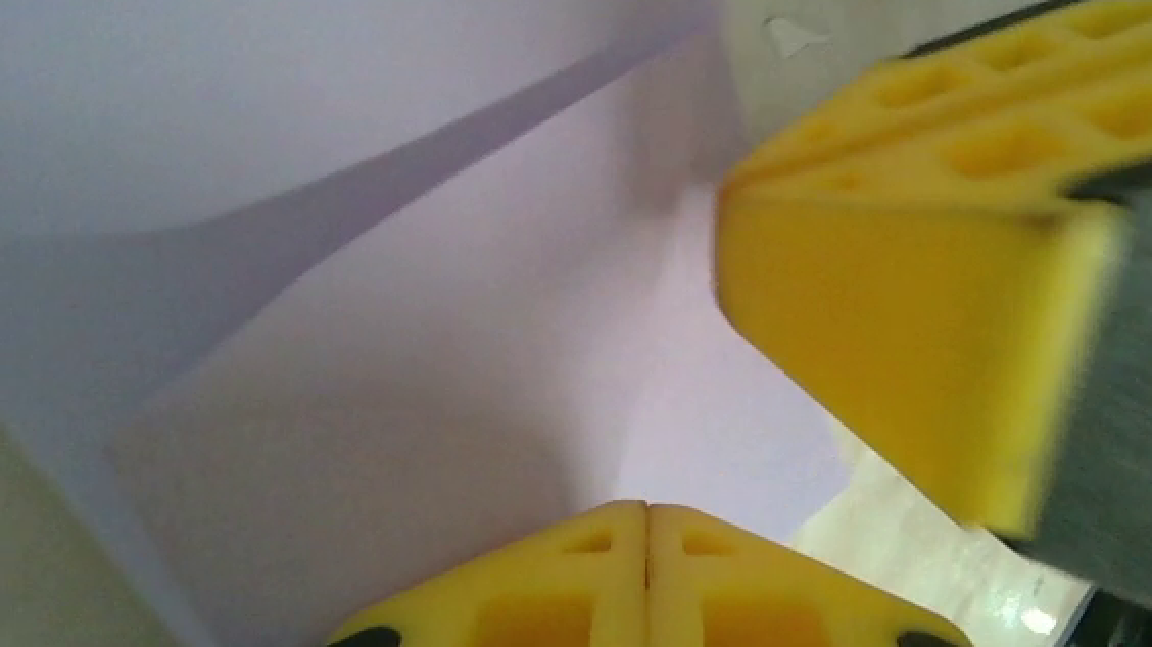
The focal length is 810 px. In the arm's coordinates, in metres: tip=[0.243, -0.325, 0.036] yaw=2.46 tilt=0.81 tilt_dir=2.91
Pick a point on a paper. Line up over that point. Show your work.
Paper: at (411, 64)
Spot straight below the gripper: (536, 488)
Offset right in the image: about -0.018 m
Offset up in the image: about 0.055 m
Image right, in the arm's axes = (cos(yaw), sin(yaw)) = (cos(2.46), sin(2.46)) = (-0.777, 0.630)
Image up, in the arm's axes = (-sin(yaw), cos(yaw)) = (-0.630, -0.777)
Move = offset right * image right + offset up * image up = -0.018 * (-0.777, 0.630) + 0.055 * (-0.630, -0.777) = (-0.021, -0.054) m
Goal = tip + move = (0.243, -0.325) + (-0.021, -0.054) = (0.222, -0.379) m
Length of the move = sqrt((-0.021)^2 + (-0.054)^2) = 0.058 m
Lined up to begin with (within 0.02 m)? 0.058 >= 0.02, so no
